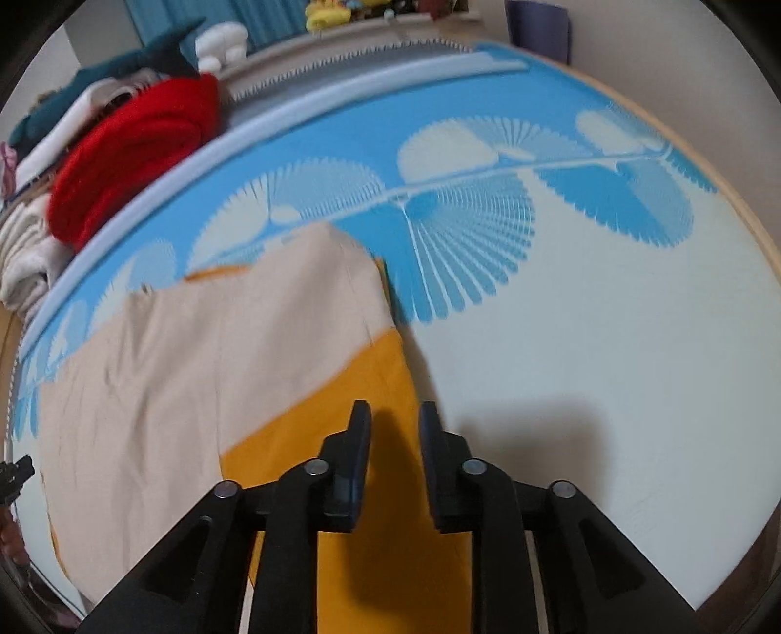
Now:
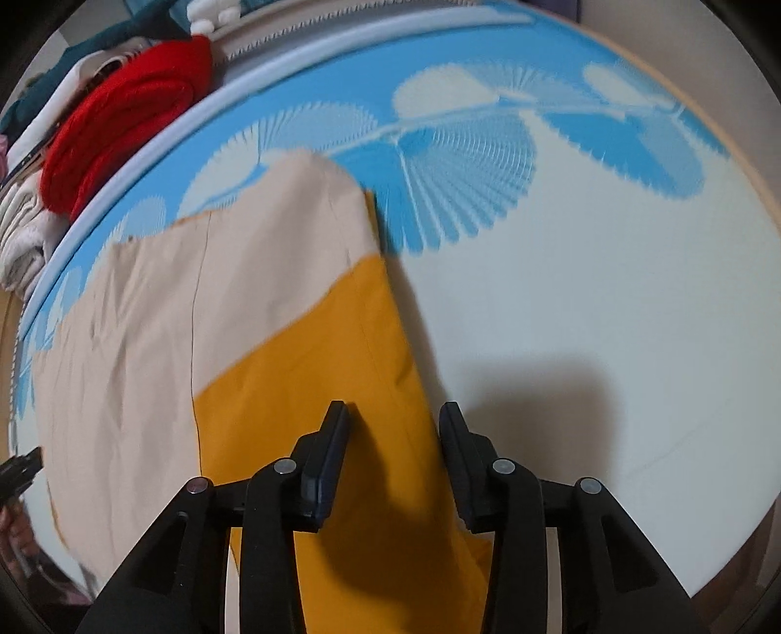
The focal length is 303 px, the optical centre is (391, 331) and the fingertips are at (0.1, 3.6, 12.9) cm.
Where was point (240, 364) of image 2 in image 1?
[267, 427]
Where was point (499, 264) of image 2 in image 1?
[502, 328]
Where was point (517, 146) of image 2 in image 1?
[516, 209]
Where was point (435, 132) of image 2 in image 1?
[439, 195]
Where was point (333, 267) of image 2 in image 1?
[353, 339]
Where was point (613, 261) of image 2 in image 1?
[605, 318]
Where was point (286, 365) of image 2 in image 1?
[314, 431]
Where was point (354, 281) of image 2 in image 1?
[374, 354]
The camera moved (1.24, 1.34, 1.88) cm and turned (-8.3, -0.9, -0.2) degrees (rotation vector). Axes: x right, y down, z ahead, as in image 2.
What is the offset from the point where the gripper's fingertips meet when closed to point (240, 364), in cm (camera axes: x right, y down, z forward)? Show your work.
Same point in image 1: (267, 427)
Lens distortion: too large to triangulate
Depth by eye ≈ 16.2 cm
Right of the camera ≈ -8.9 cm
Down from the camera ≈ 1.9 cm
Offset = (right, down, depth) − fingertips = (-8.9, 1.9, 16.2) − (0.1, 3.6, 12.9) = (-9.0, -1.7, 3.3) cm
Would the fingertips close on that exact spot? no
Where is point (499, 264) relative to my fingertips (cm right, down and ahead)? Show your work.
Same point in image 1: (502, 328)
Lens distortion: too large to triangulate
Depth by eye ≈ 18.9 cm
Right of the camera ≈ 7.2 cm
Down from the camera ≈ -4.5 cm
Offset = (right, down, depth) − fingertips = (7.2, -4.5, 18.9) − (0.1, 3.6, 12.9) = (7.1, -8.1, 6.0) cm
Would the fingertips close on that exact spot? no
